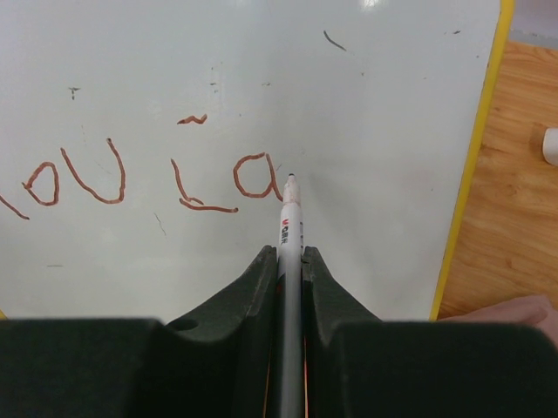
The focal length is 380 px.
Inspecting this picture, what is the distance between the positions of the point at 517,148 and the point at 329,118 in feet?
0.934

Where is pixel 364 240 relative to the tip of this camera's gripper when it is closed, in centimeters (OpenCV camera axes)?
(5.4, 0.3, 10.5)

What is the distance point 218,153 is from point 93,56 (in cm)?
7.5

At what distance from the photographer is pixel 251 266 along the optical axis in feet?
0.401

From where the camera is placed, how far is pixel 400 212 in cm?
23.7

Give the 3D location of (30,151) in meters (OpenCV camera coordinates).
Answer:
(-0.139, -0.033, 0.220)

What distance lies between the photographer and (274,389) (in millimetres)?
96

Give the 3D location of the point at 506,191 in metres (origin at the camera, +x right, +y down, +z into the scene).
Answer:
(0.230, -0.018, 0.361)

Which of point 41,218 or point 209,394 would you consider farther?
point 41,218

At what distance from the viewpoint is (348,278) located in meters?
0.280

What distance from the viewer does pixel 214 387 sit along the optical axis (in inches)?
2.15

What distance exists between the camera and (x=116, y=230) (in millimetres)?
254

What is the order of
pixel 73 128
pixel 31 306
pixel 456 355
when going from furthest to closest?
pixel 31 306
pixel 73 128
pixel 456 355

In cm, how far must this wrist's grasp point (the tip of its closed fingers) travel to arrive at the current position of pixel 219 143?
9.0

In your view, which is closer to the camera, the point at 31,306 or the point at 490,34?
the point at 490,34

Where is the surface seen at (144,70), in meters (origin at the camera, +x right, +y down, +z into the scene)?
(-0.065, -0.068, 0.187)

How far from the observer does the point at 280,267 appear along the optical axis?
133 mm

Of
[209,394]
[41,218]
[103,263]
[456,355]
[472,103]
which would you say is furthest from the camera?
[103,263]

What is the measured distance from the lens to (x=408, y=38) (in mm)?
169

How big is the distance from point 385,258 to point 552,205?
21.7cm

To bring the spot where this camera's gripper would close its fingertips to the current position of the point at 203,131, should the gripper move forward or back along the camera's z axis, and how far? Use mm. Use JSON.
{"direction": "forward", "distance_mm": 57}

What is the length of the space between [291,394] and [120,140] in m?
0.172

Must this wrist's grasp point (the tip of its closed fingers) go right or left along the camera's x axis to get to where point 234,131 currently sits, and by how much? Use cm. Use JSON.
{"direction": "left", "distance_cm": 2.9}

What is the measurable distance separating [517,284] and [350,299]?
1.061ft

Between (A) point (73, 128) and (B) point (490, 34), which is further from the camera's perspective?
(A) point (73, 128)

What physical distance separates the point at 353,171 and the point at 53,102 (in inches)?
6.45

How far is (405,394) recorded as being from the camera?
1.16 inches
